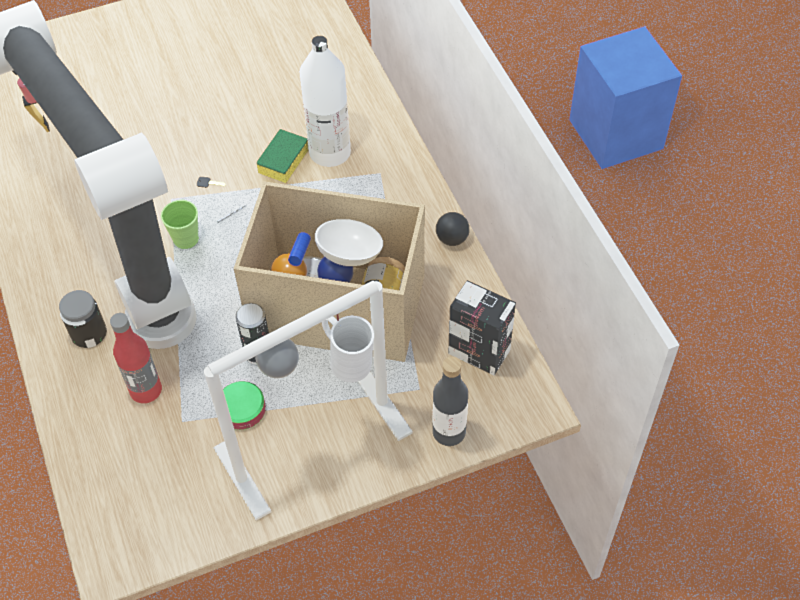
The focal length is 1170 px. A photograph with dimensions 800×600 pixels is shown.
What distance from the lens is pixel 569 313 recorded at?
7.777 ft

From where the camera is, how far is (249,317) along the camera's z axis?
2072mm

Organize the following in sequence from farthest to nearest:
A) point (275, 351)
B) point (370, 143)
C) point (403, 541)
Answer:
point (403, 541) > point (370, 143) > point (275, 351)

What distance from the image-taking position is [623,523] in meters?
2.917

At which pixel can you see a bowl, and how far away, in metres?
[348, 242], 2.147 metres

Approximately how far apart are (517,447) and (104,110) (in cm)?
118.1

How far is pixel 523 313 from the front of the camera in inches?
104.91

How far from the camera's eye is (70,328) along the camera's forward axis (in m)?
2.143

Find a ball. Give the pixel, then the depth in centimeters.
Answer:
(452, 228), 227.0 centimeters

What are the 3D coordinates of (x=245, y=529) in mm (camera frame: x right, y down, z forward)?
(-263, 390, 1990)

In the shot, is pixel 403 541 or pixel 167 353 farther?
pixel 403 541

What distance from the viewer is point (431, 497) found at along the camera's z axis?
9.725ft

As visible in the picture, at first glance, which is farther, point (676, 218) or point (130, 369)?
point (676, 218)

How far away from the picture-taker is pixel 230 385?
6.918ft

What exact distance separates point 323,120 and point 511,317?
0.581 meters

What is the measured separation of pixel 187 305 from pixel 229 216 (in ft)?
0.927

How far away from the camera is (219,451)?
206.0 centimetres

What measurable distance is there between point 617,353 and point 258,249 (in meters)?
0.695

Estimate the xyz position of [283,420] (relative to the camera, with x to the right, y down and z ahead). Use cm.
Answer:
(-21.0, 21.7, 210.7)
